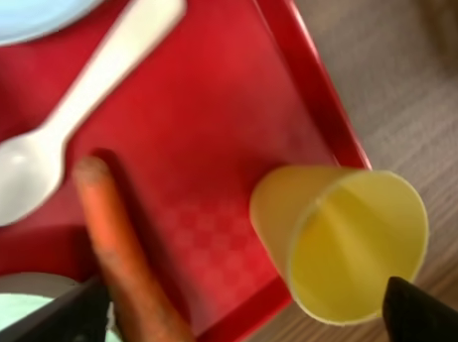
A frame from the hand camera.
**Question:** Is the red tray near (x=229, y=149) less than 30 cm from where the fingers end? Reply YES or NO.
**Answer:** YES

